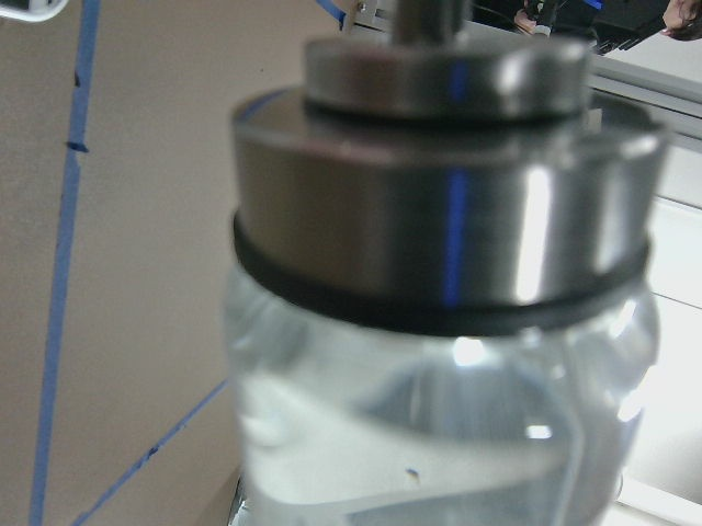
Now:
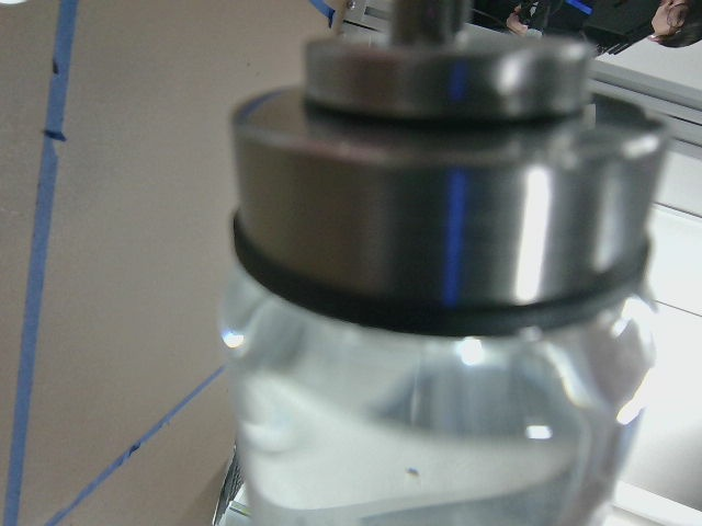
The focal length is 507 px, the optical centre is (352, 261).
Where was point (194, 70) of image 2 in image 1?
[209, 78]
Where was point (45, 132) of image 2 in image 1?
[68, 143]
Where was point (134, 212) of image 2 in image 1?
[152, 219]
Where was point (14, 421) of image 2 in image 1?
[39, 427]
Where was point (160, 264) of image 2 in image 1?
[177, 270]
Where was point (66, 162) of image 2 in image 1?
[87, 173]
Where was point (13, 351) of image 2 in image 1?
[38, 359]
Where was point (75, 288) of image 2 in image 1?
[96, 296]
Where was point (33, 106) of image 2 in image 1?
[56, 119]
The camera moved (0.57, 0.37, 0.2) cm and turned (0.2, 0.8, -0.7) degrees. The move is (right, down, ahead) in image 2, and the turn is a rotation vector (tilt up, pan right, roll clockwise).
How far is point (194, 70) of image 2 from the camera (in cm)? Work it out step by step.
Same point in image 1: (209, 78)
Lens distortion: small
Corrected for the turn = (209, 78) rotated by (-0.2, -0.8, 0.7) degrees = (204, 77)
Shift in x = 204 − 194 = 10 px
Pixels from centre = 204 − 352 = -148 px
Depth = (focal length × move right − pixels from centre × move ahead) ÷ shift = (507 × 0.57 − (-148) × 0.2) ÷ 10 = (288.99 − (-29.6)) ÷ 10 = 318.59 ÷ 10 = 31.9 cm
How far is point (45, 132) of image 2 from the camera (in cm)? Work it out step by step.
Same point in image 1: (68, 143)
Lens distortion: small
Corrected for the turn = (68, 143) rotated by (-0.2, -0.8, 0.7) degrees = (60, 140)
Shift in x = 60 − 45 = 15 px
Pixels from centre = 60 − 352 = -292 px
Depth = (focal length × move right − pixels from centre × move ahead) ÷ shift = (507 × 0.57 − (-292) × 0.2) ÷ 15 = (288.99 − (-58.4)) ÷ 15 = 347.39 ÷ 15 = 23.2 cm
